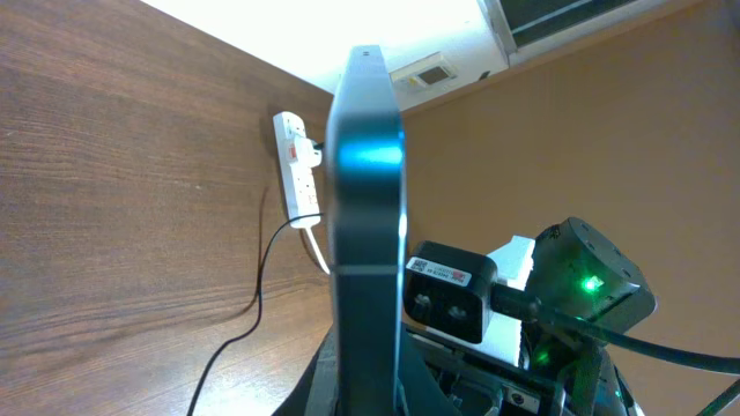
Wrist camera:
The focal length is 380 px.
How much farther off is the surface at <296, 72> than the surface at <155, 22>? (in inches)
9.8

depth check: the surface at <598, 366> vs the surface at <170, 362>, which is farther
surface at <170, 362>

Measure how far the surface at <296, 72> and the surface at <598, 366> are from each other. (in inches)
27.6

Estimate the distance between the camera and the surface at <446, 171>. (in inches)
40.4

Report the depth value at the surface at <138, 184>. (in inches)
17.1

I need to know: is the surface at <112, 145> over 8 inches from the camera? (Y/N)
Y

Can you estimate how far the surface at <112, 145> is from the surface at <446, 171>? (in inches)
31.0

